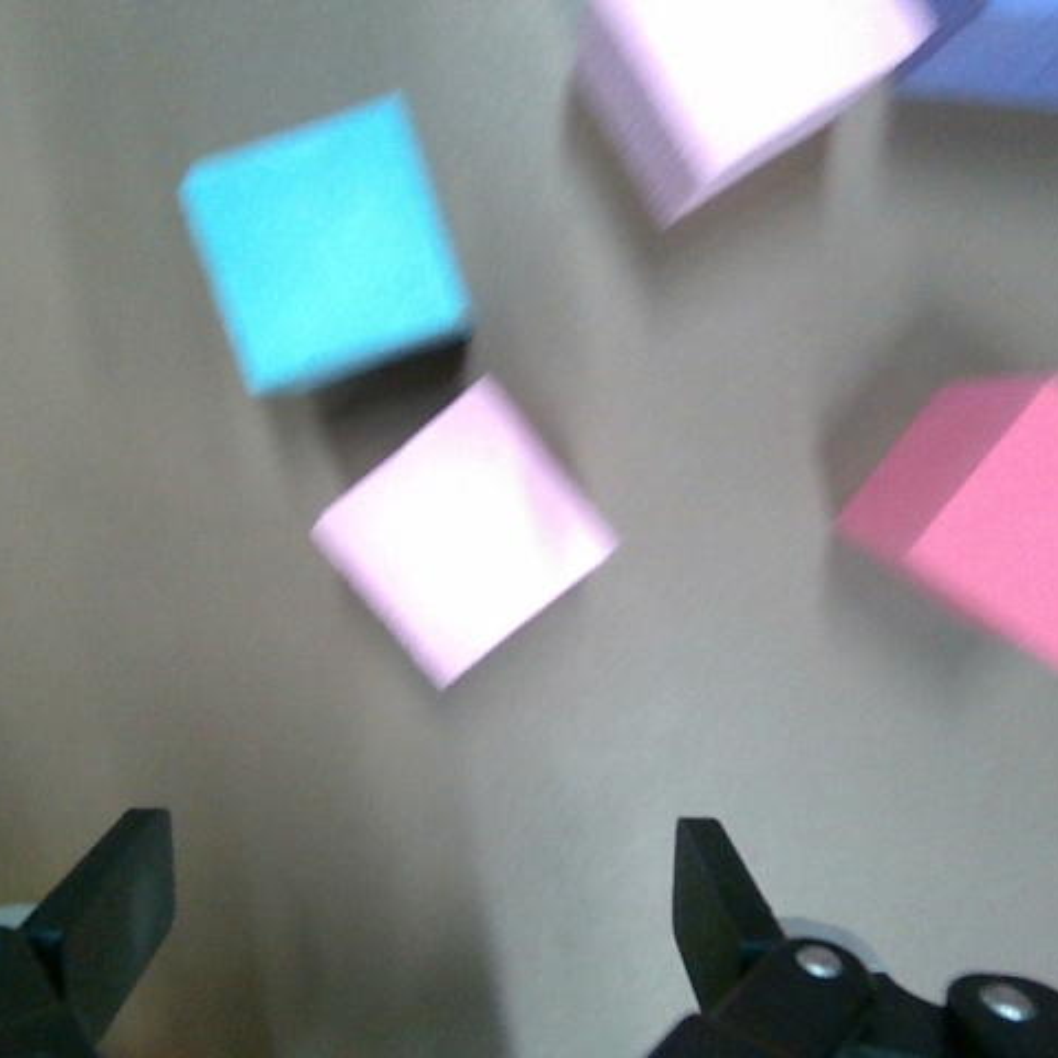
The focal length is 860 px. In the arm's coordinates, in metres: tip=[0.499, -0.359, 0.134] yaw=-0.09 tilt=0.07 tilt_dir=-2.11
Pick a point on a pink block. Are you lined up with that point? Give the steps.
Pink block: pixel (1023, 501)
Spot straight below the gripper: (461, 653)
Offset right in the image ≈ 0.157 m
Offset up in the image ≈ 0.058 m
Image right, in the arm's axes = (cos(yaw), sin(yaw)) = (cos(-0.09), sin(-0.09)) = (0.996, -0.090)
Image up, in the arm's axes = (-sin(yaw), cos(yaw)) = (0.090, 0.996)
Move = offset right × image right + offset up × image up = 0.157 × (0.996, -0.090) + 0.058 × (0.090, 0.996) = (0.162, 0.044) m
Goal = tip + move = (0.499, -0.359) + (0.162, 0.044) = (0.661, -0.315) m
Distance to move = √(0.162² + 0.044²) = 0.168 m
Lined up (within 0.02 m)? 0.168 ≥ 0.02, so no
